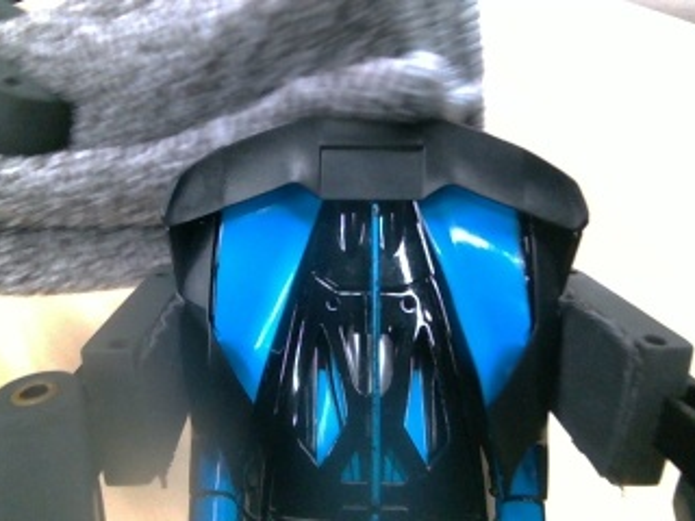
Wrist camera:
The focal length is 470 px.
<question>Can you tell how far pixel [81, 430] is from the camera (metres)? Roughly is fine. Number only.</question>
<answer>0.05</answer>
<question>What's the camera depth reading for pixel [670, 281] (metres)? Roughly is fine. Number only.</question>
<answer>0.22</answer>
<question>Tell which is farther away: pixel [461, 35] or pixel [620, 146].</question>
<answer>pixel [620, 146]</answer>
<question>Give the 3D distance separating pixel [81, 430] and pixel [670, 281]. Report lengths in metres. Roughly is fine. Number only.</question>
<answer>0.24</answer>
